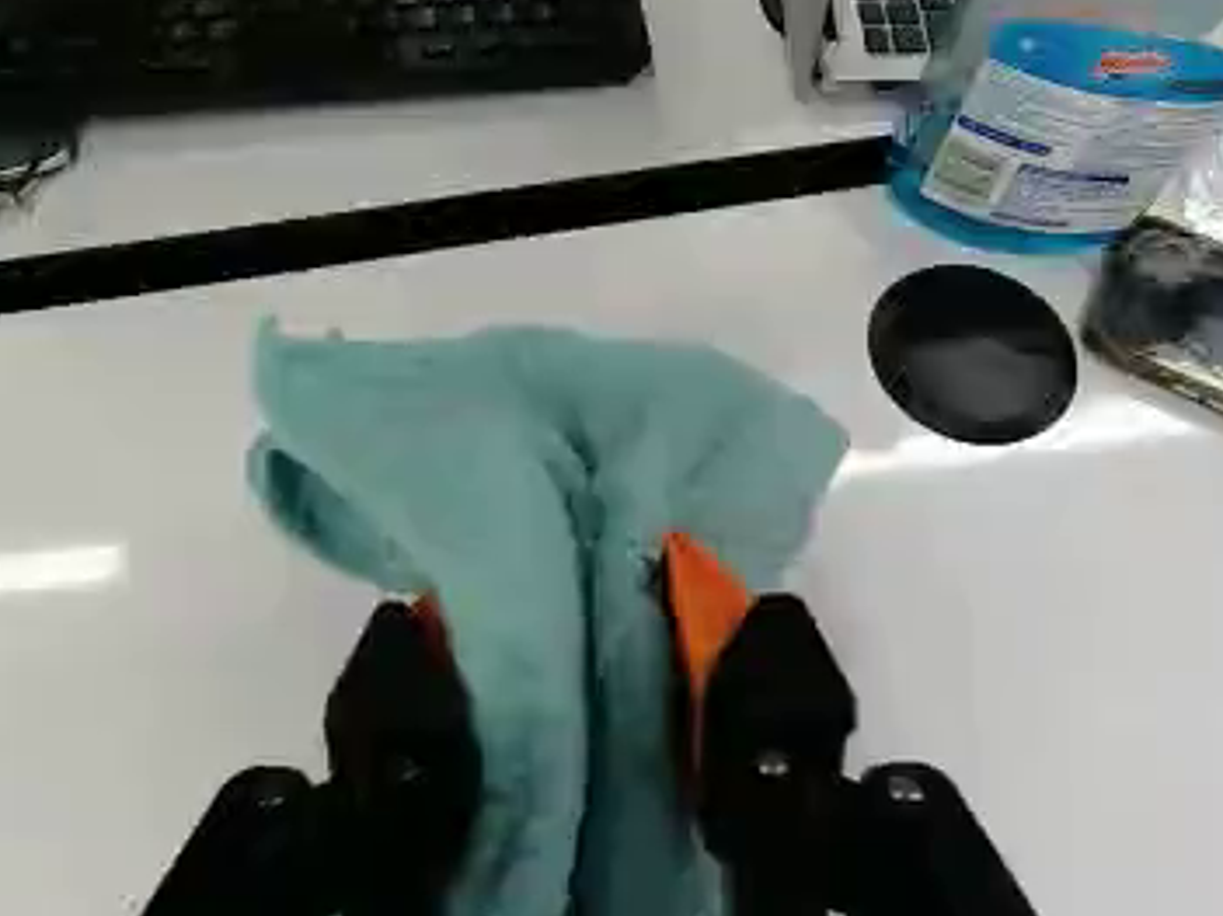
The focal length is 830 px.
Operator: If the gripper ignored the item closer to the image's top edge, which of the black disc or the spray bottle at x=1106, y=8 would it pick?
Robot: the black disc
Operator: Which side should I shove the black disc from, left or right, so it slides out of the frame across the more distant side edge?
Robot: right
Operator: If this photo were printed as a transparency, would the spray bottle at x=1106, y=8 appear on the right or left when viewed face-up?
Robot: right
